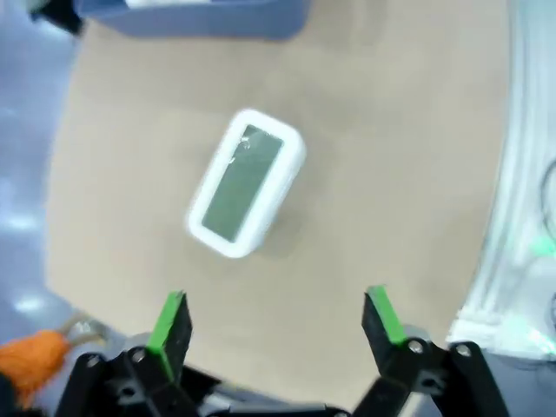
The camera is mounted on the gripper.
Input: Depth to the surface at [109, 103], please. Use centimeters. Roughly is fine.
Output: 37
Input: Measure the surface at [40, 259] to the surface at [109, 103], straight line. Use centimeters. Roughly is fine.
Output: 165
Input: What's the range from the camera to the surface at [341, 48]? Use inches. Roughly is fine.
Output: 12
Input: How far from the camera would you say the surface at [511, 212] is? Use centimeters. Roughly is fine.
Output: 40
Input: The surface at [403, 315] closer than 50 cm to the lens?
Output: Yes
